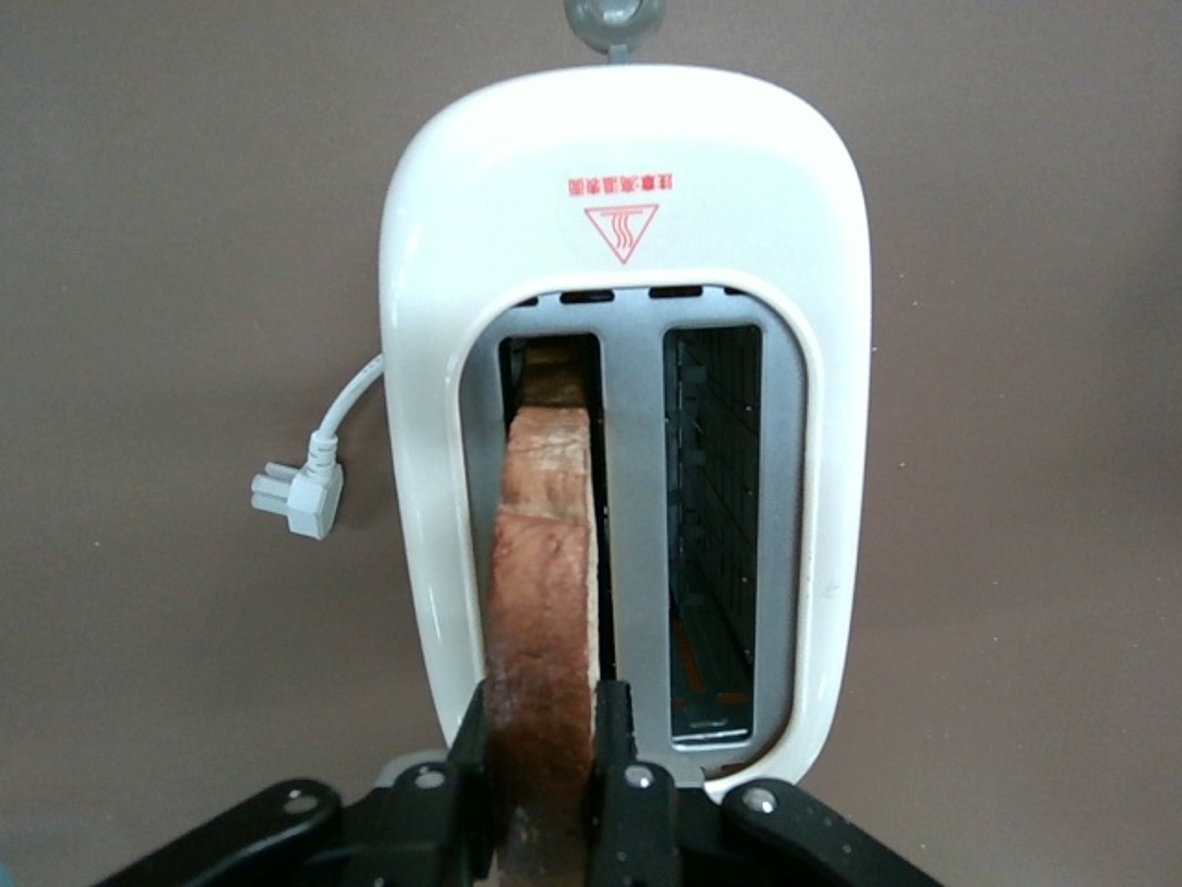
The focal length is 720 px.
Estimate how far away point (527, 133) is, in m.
0.159
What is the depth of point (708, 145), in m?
0.162
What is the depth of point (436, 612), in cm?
19.9
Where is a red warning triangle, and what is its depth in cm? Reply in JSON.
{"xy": [621, 226], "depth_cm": 16.6}
